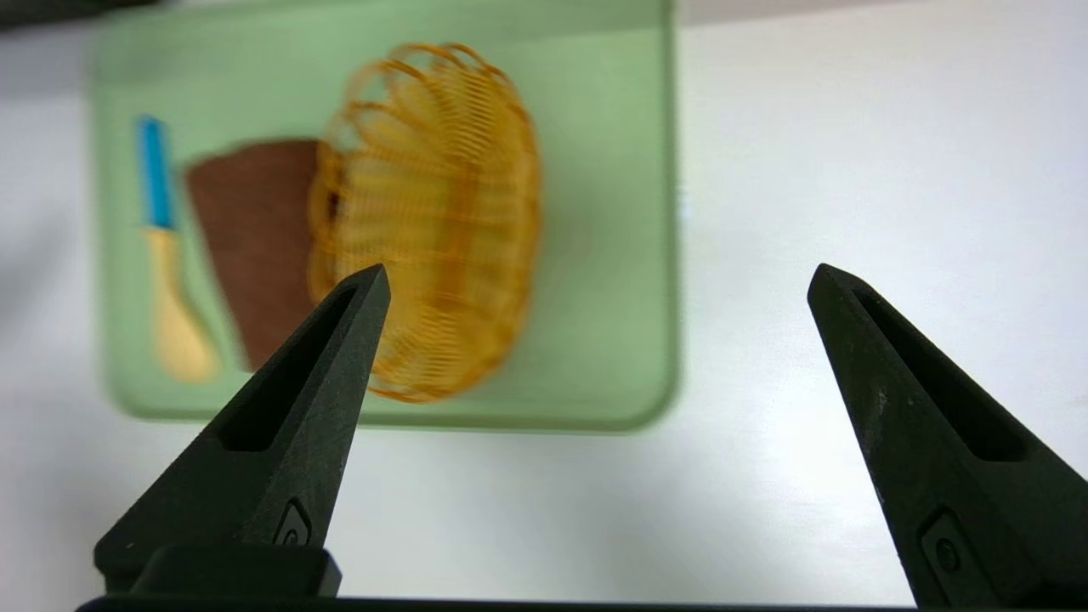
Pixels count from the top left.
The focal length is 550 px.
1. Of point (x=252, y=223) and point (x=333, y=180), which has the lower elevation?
point (x=333, y=180)
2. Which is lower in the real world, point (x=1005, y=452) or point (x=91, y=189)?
point (x=91, y=189)
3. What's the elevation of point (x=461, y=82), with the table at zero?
39 mm
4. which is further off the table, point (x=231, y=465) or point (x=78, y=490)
point (x=231, y=465)
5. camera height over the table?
317 mm
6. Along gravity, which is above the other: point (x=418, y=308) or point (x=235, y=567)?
point (x=235, y=567)
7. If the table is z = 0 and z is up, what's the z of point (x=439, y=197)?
22 mm
